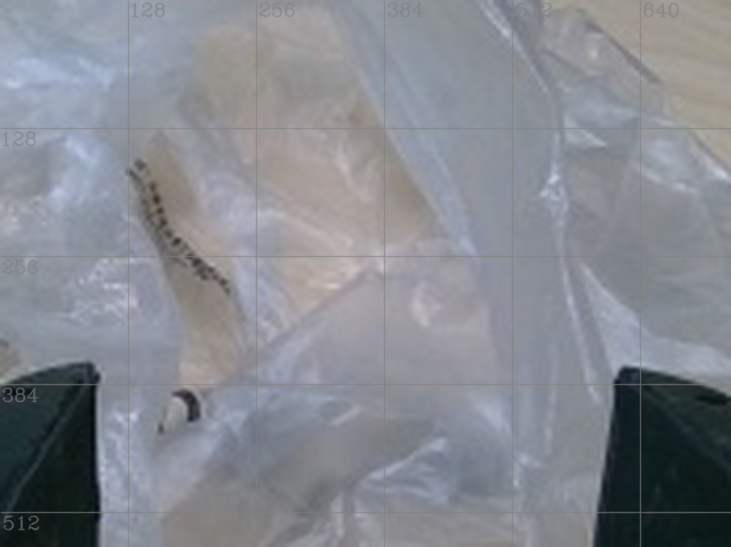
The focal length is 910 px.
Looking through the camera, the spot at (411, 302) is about 20.5 centimeters away.
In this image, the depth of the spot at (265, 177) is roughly 25.8 centimeters.
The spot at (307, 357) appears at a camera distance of 19.2 centimeters.
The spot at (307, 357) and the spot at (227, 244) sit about 6.7 centimeters from each other.
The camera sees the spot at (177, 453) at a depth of 17.6 centimeters.
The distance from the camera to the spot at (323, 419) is 18.6 centimeters.
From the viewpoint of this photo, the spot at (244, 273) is 24.3 centimeters away.
